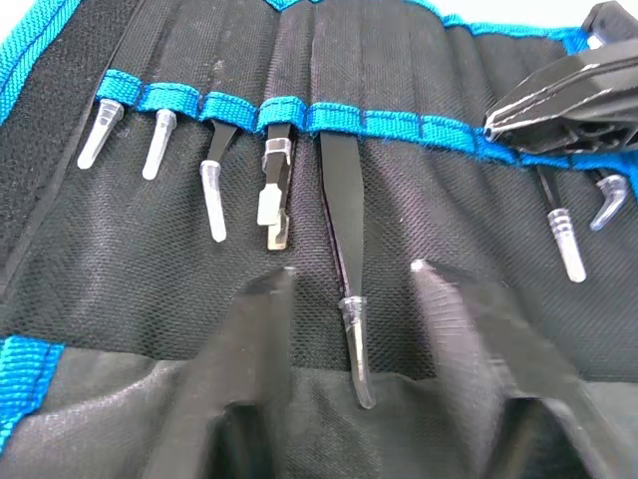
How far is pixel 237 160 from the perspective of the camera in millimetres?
122

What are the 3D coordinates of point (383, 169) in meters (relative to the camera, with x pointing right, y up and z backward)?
(0.020, 0.022, -0.123)

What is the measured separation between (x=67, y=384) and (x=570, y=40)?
23.0 centimetres

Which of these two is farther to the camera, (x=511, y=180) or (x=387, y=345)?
(x=511, y=180)

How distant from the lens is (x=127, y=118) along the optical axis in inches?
4.80

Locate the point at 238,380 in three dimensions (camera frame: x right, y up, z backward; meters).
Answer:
(-0.013, -0.023, -0.065)

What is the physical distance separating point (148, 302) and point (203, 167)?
0.04m

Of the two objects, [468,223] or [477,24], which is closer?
[468,223]

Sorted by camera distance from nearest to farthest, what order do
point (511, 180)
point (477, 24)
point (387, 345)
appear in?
point (387, 345)
point (511, 180)
point (477, 24)

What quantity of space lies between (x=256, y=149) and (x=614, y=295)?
11.7cm

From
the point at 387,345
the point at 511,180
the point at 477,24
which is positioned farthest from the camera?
the point at 477,24

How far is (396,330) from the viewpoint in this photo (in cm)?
10.1

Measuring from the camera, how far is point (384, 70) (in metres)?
0.14

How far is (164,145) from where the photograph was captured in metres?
0.12

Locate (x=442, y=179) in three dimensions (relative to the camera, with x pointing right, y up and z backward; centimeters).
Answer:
(4.0, 1.9, -12.6)

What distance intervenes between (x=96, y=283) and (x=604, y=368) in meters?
0.13

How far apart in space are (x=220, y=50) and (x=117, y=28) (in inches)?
1.39

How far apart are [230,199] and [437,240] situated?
0.199ft

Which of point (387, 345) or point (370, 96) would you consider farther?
point (370, 96)

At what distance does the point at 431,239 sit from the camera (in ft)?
0.36

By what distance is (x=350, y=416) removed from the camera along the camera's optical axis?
88 millimetres

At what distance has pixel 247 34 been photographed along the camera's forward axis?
14.7 cm

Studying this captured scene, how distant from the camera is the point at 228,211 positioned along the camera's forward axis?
11.4 centimetres
